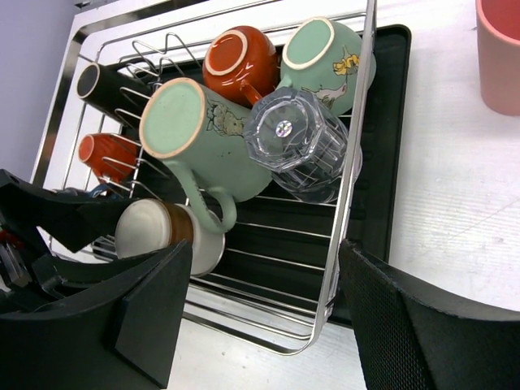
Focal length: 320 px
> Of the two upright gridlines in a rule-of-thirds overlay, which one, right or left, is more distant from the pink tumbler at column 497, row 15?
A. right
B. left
B. left
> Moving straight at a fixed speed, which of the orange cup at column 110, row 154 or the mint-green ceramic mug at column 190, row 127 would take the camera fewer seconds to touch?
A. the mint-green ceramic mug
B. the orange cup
A. the mint-green ceramic mug
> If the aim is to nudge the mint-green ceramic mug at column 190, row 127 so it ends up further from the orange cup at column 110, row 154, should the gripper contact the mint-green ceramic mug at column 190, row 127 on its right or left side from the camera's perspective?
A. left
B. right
A. left
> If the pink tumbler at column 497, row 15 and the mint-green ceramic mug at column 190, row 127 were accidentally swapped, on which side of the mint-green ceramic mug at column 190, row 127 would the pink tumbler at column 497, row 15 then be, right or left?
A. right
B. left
B. left
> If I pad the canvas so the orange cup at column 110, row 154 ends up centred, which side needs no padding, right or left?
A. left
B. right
B. right
